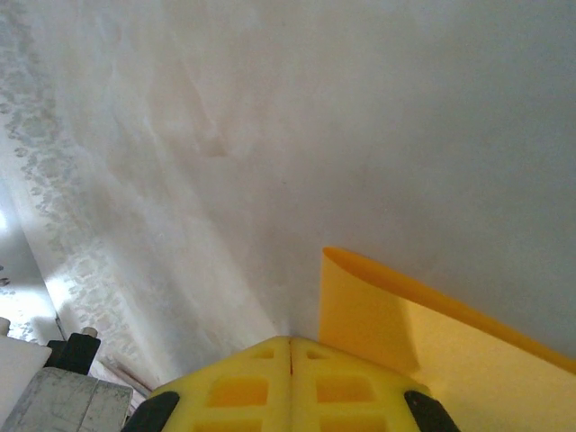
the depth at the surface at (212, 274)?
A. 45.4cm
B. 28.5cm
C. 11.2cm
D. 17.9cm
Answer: C
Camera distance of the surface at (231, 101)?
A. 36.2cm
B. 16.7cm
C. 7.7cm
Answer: C
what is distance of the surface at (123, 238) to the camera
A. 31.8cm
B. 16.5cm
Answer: B
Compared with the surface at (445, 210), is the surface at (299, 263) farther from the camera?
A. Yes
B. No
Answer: A
